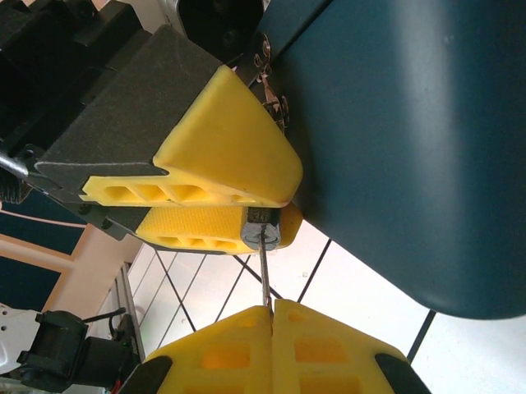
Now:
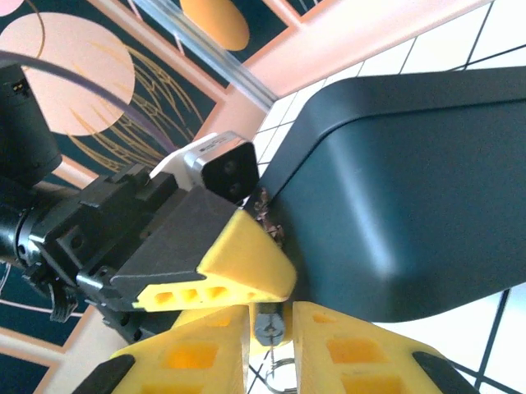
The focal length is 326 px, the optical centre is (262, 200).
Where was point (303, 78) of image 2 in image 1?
out of view
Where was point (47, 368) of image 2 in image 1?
[59, 273]
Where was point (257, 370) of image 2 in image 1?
[245, 261]
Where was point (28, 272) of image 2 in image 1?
out of view
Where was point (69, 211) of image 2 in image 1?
out of view
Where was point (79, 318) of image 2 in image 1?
[82, 230]
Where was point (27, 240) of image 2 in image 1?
out of view
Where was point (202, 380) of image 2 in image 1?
on the gripper
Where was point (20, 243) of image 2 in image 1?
out of view
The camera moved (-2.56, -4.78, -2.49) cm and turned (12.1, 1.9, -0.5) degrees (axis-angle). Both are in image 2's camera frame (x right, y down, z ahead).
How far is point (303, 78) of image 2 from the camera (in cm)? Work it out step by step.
Match in image 1: out of view, so can't triangulate
Depth ~ 74.3 cm
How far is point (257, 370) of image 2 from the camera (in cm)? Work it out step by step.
Match in image 1: (245, 261)
Lens distortion: small
Corrected for the turn = (245, 261) rotated by (-12.1, -1.9, 0.5) degrees = (232, 336)
Shift in y = 336 - 370 = -34 px
Pixels from centre = 336 - 200 = 136 px
Depth = (focal length * move down - pixels from centre * move ahead) / shift = (326 * (-4.78) - 136 * (-2.49)) / (-34) = (-1558.28 - (-338.64)) / (-34) = -1219.64 / (-34) = 35.9 cm
